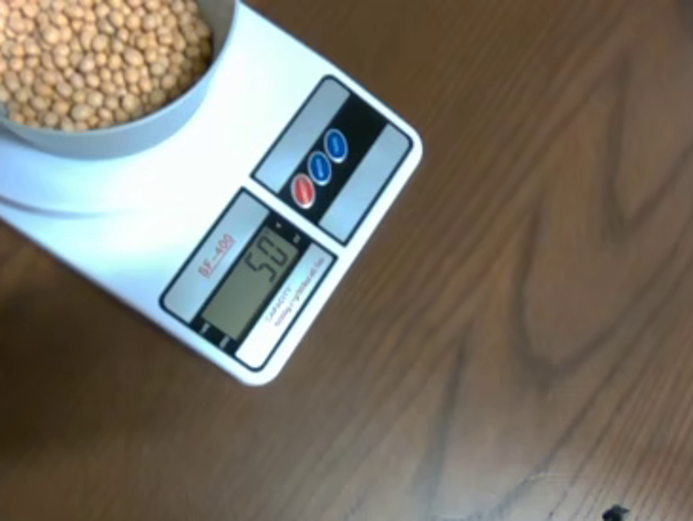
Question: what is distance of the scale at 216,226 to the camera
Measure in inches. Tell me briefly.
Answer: The camera sees the scale at 216,226 at a depth of 10.9 inches.

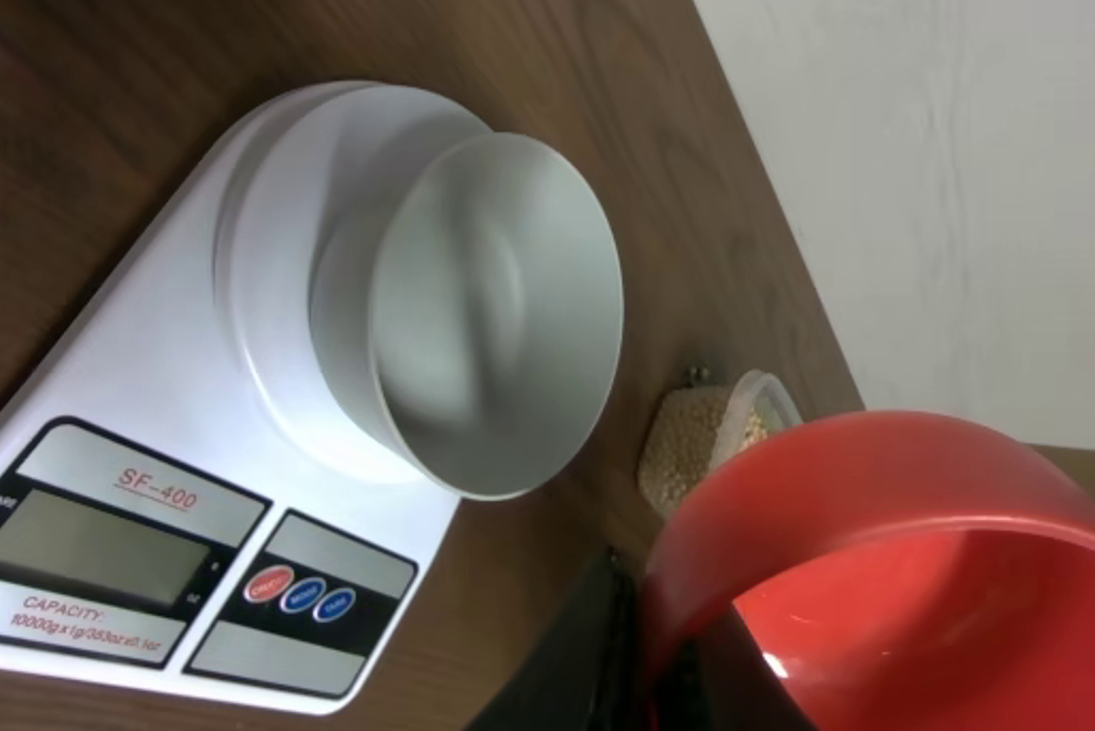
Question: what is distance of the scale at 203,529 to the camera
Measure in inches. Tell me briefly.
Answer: The camera sees the scale at 203,529 at a depth of 8.3 inches.

